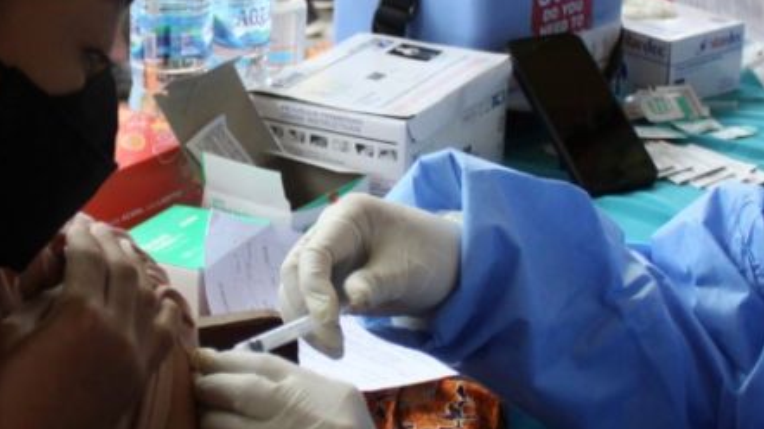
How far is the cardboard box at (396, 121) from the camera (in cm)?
227.5
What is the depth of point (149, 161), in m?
2.131
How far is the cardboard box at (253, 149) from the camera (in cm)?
215.0
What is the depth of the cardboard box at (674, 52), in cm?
279.9
